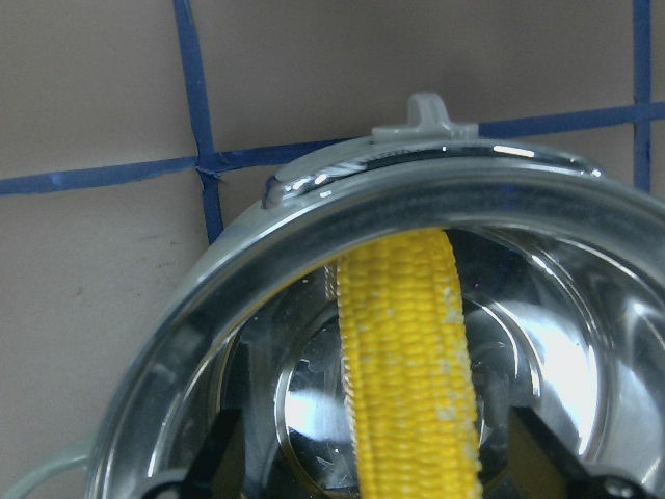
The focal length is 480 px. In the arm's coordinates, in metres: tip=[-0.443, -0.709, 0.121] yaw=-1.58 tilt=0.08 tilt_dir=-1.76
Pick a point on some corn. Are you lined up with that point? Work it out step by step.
Corn: pixel (407, 371)
Going straight down, the gripper lands at: (361, 386)
Offset right in the picture: about 0.018 m
Offset up in the picture: about 0.005 m
Picture right, in the arm's axes = (cos(yaw), sin(yaw)) = (cos(-1.58), sin(-1.58)) = (-0.009, -1.000)
Picture up, in the arm's axes = (-sin(yaw), cos(yaw)) = (1.000, -0.009)
Move = offset right * picture right + offset up * picture up = 0.018 * (-0.009, -1.000) + 0.005 * (1.000, -0.009) = (0.005, -0.018) m
Goal = tip + move = (-0.443, -0.709) + (0.005, -0.018) = (-0.438, -0.727) m
Length of the move = sqrt(0.005^2 + (-0.018)^2) = 0.019 m
Lined up (within 0.02 m)? 0.019 < 0.02, so yes
